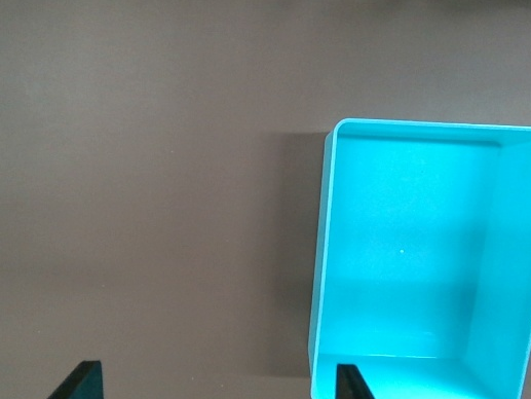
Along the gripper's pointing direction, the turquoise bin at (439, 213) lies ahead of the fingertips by 34.7 centimeters.
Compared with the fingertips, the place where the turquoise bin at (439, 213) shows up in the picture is higher.
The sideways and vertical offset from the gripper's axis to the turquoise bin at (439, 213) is 25.8 centimeters to the right and 3.8 centimeters up.
